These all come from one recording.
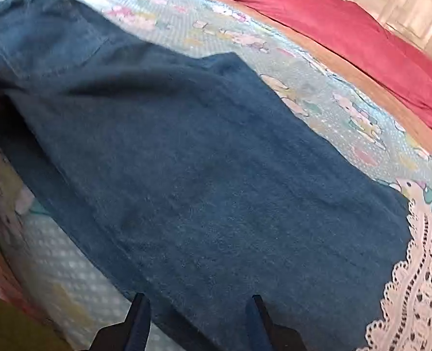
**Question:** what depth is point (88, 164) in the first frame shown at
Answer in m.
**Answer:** about 0.154 meters

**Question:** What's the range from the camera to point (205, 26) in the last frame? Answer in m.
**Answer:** about 0.463 meters

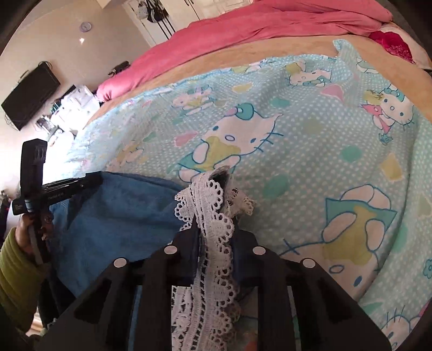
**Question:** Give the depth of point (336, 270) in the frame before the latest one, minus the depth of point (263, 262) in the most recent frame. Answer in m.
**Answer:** 0.083 meters

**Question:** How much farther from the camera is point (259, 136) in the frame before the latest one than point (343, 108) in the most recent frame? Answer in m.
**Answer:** 0.078 meters

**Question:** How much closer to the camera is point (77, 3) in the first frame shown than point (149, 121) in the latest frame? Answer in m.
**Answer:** 0.051 meters

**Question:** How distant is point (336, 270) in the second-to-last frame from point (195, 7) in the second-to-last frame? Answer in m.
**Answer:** about 0.592 meters

